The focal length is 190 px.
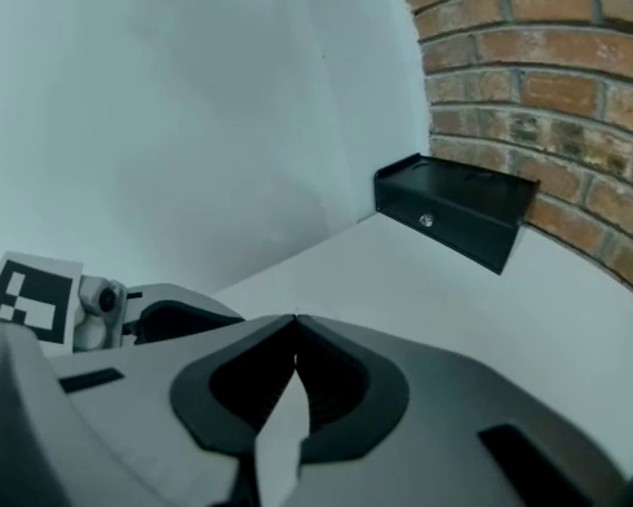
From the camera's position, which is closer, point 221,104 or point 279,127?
point 221,104

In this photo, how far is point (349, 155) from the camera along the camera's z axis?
304mm

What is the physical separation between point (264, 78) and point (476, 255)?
0.466m

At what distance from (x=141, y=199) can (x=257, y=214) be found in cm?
26.4

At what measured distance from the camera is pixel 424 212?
0.877 ft

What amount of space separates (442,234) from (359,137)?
203 mm

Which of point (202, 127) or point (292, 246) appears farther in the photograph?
point (292, 246)

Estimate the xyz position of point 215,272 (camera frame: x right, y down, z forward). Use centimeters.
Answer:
(-26.3, 5.5, 47.6)

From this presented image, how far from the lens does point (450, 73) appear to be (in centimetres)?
20.5

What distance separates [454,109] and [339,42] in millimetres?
222

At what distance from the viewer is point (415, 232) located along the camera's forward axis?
0.302 m

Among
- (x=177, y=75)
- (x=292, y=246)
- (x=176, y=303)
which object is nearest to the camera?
(x=176, y=303)

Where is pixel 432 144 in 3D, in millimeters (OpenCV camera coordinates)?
(238, -211, 326)

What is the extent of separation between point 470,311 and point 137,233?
600mm

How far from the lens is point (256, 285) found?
313 mm

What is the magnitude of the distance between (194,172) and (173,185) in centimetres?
5.3

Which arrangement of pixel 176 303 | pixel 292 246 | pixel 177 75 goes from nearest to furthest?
pixel 176 303
pixel 177 75
pixel 292 246

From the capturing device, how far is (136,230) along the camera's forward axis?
0.335 meters

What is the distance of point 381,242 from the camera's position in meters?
0.310

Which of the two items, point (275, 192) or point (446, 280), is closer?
point (446, 280)

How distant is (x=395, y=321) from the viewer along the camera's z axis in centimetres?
21.3

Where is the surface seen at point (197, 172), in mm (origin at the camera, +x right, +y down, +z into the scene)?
(-246, -161, 336)

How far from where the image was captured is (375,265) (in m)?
0.280
